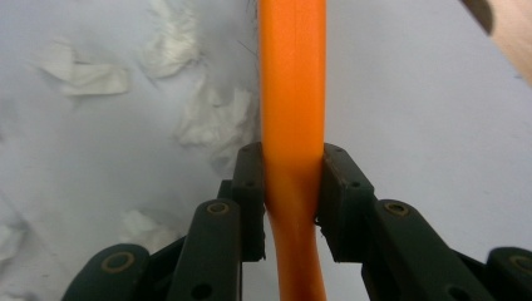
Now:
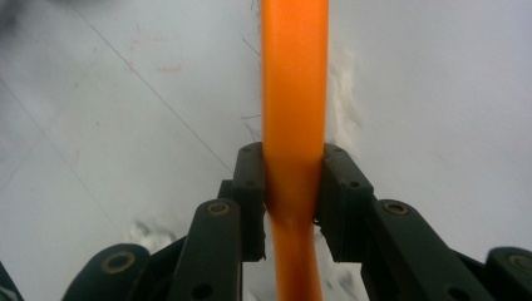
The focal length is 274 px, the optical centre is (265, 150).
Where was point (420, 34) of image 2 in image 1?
[150, 15]
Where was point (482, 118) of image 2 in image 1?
[182, 97]
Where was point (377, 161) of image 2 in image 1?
[91, 120]
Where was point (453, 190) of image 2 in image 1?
[150, 154]
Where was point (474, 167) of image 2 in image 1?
[170, 137]
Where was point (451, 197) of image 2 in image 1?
[147, 160]
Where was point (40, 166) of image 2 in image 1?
out of view
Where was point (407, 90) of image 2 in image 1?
[129, 61]
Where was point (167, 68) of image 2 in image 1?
out of view
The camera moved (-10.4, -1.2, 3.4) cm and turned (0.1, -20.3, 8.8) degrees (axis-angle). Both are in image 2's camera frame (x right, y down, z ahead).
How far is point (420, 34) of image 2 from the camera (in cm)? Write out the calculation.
In image 1: (150, 15)
Lens distortion: small
Corrected for the turn = (150, 15) rotated by (-0.1, 20.3, -8.8) degrees = (236, 38)
Shift in x = 236 - 420 = -184 px
Pixels from centre = 236 - 265 = -29 px
Depth = (focal length * move right - pixels from centre * move ahead) / shift = (274 * (-10.4) - (-29) * 3.4) / (-184) = (-2849.6 - (-98.6)) / (-184) = -2751 / (-184) = 15.0 cm
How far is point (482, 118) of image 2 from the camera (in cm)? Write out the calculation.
In image 1: (182, 97)
Lens distortion: small
Corrected for the turn = (182, 97) rotated by (-0.1, 20.3, -8.8) degrees = (274, 105)
Shift in x = 274 - 482 = -208 px
Pixels from centre = 274 - 265 = 9 px
Depth = (focal length * move right - pixels from centre * move ahead) / shift = (274 * (-10.4) - 9 * 3.4) / (-208) = (-2849.6 - 30.6) / (-208) = -2880.2 / (-208) = 13.8 cm
